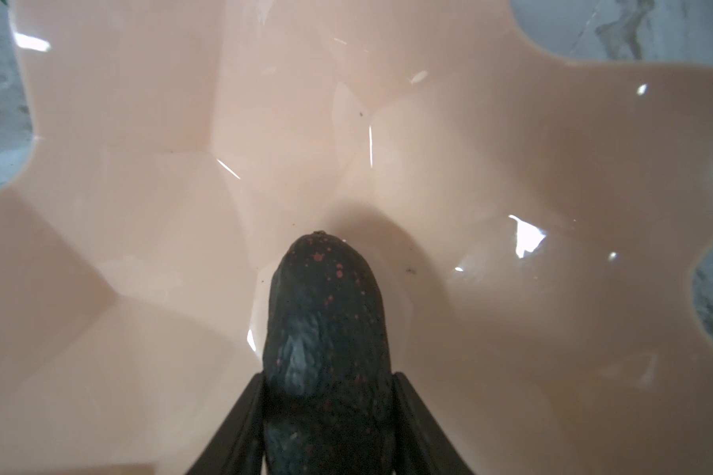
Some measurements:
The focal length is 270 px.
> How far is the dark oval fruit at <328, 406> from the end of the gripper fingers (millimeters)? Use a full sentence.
Distance from the claw tips to the dark oval fruit at <328, 406> is estimated at 24 millimeters.
